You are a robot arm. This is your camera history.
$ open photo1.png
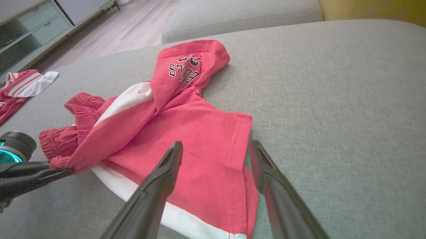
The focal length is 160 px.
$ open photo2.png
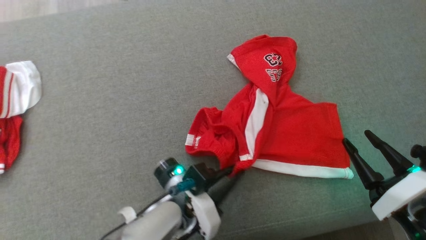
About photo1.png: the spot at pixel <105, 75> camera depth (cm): 36.4
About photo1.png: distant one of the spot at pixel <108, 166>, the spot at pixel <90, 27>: spot at pixel <90, 27>
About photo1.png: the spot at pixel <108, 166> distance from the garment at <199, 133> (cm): 12.3
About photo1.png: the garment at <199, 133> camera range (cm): 19.6
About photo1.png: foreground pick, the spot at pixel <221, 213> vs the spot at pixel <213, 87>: spot at pixel <221, 213>
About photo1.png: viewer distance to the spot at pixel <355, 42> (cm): 26.1
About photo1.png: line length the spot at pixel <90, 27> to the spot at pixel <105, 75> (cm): 285.0
